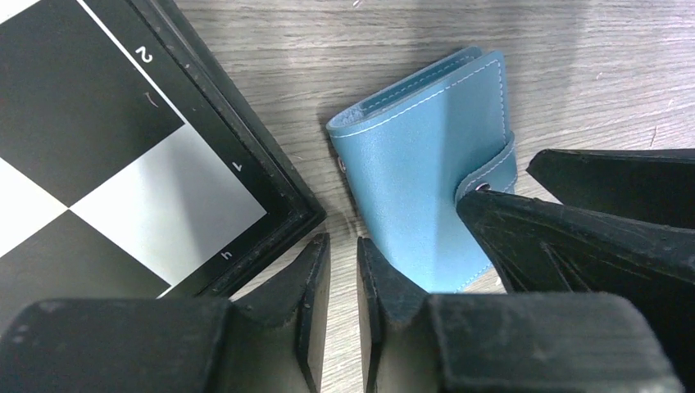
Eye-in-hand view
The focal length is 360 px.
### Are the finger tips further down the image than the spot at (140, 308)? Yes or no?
No.

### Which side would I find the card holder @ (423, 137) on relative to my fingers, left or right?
Right.

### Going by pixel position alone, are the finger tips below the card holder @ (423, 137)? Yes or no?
Yes.

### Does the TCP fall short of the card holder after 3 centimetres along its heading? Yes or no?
No.

